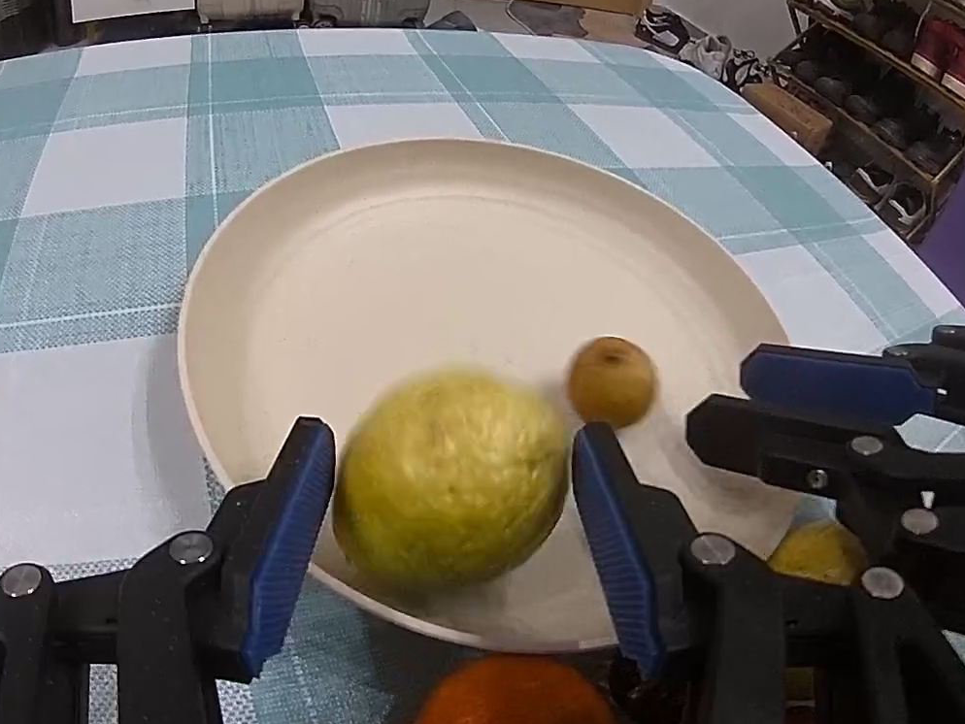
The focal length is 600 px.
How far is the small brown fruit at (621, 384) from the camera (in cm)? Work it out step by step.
Real size ≈ 3.0 cm
Edge pixels: (567, 371), (658, 393)
Size in pixels = √((658 − 567)² + (393 − 371)²) = 94 px
Distance = focal length × real size / size in pixels = 600 × 3.0 / 94 = 19.1 cm
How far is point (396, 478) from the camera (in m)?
0.10
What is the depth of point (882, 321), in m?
0.30
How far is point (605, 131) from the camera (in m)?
0.40
